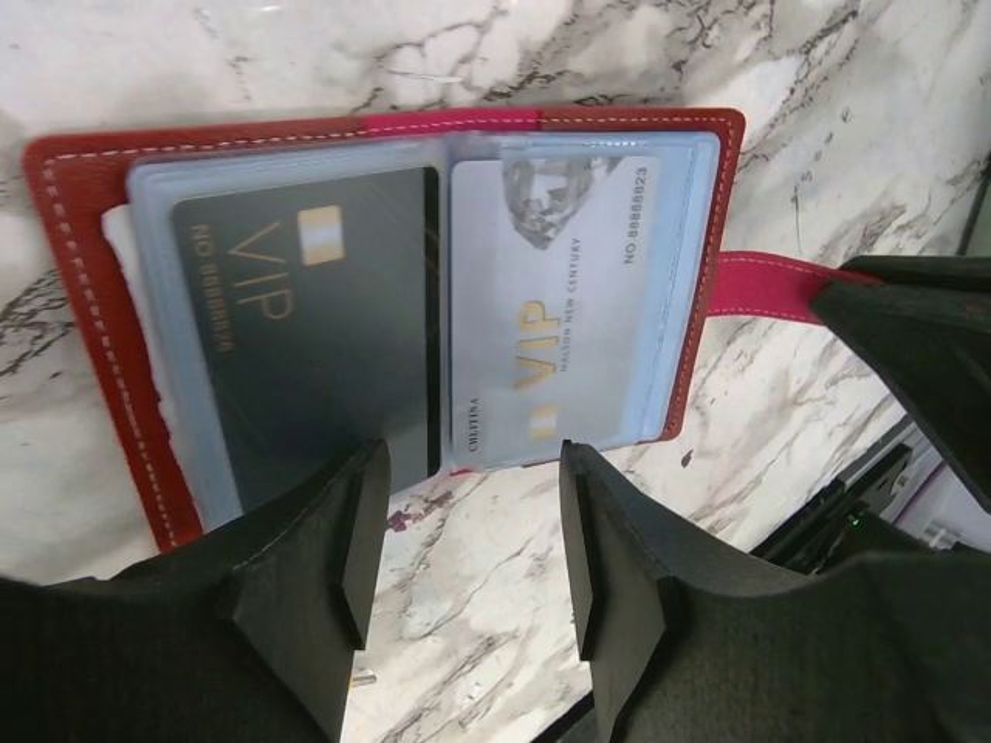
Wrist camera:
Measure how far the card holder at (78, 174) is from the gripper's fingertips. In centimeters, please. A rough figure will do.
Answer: Around 10cm, I'd say.
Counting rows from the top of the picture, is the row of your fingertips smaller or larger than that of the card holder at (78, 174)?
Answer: The row number is larger for the fingertips.
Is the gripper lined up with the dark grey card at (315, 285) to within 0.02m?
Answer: No
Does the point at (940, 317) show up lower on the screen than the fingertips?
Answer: No.
